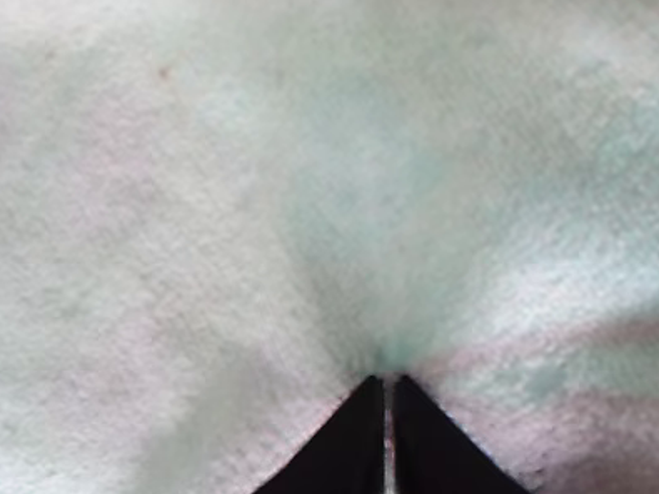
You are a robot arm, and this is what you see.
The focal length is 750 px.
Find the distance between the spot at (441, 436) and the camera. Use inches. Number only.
4
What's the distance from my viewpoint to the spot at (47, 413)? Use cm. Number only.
17
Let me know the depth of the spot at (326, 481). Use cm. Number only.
9
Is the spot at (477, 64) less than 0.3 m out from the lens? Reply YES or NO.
YES
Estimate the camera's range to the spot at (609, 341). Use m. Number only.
0.11
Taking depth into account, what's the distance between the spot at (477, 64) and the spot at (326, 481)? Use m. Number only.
0.07
